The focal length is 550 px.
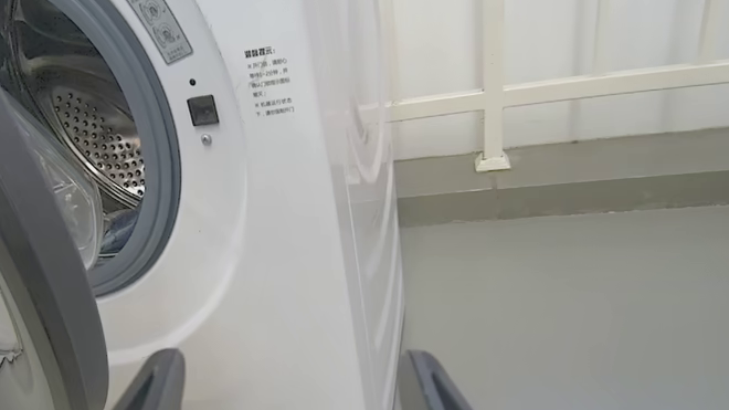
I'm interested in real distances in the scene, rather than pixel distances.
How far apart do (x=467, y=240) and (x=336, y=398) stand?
27.96 inches

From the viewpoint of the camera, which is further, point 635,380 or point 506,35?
point 506,35

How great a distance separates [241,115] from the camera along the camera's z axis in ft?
1.271

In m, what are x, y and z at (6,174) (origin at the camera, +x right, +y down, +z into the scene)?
(-0.149, -0.014, 0.210)

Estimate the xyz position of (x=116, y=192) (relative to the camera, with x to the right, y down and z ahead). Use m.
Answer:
(-0.365, -0.021, 0.770)

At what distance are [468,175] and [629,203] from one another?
0.307 meters

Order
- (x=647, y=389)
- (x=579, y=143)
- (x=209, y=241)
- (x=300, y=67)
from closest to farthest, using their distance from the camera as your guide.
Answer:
(x=300, y=67) < (x=209, y=241) < (x=647, y=389) < (x=579, y=143)

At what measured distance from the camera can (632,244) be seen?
1.055 m

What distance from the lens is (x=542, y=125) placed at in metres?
1.292

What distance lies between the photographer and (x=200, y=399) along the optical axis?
0.513m

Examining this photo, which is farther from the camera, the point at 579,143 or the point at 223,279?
the point at 579,143

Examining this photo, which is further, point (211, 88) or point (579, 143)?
point (579, 143)

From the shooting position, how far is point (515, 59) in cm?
118.1

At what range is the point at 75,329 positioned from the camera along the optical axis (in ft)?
0.820

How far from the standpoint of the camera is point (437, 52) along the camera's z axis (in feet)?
3.895

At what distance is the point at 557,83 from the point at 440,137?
25.4cm

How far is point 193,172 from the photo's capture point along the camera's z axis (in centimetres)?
42.9

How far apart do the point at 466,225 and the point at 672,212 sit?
1.234 feet

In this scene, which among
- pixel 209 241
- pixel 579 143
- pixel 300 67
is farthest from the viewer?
pixel 579 143

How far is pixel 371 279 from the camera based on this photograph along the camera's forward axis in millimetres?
548

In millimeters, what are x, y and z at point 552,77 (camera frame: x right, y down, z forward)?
(365, -246, 1191)

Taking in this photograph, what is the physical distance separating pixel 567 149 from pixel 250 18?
3.497 ft

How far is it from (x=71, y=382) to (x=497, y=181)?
3.415 ft
